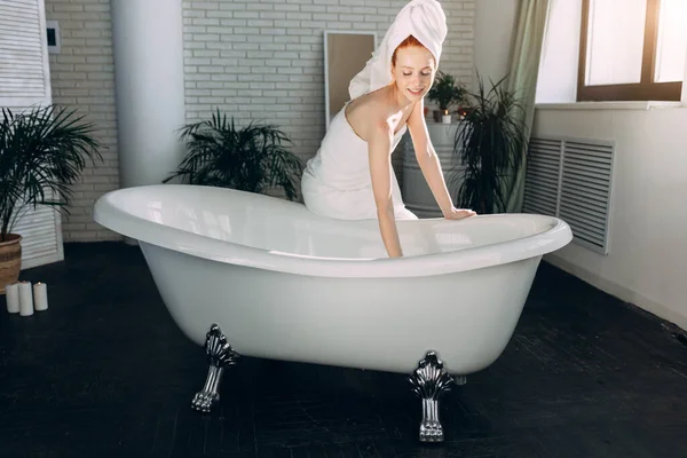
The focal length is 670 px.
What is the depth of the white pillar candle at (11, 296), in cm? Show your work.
Opposite edges: (11, 284), (13, 313)
Real span: about 15.7 cm
Span in pixels = sqrt((13 - 11)^2 + (313 - 284)^2) = 29 px
Depth = focal length * real span / span in pixels = 670 * 15.7 / 29 = 362.7 cm
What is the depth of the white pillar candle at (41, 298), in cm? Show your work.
Opposite edges: (39, 281), (41, 311)
Real span: about 15.9 cm
Span in pixels = sqrt((41 - 39)^2 + (311 - 281)^2) = 30 px
Depth = focal length * real span / span in pixels = 670 * 15.9 / 30 = 355.1 cm
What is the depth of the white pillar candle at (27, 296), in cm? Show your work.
Opposite edges: (25, 281), (27, 316)
Real span: about 18.3 cm
Span in pixels = sqrt((27 - 25)^2 + (316 - 281)^2) = 35 px
Depth = focal length * real span / span in pixels = 670 * 18.3 / 35 = 350.3 cm
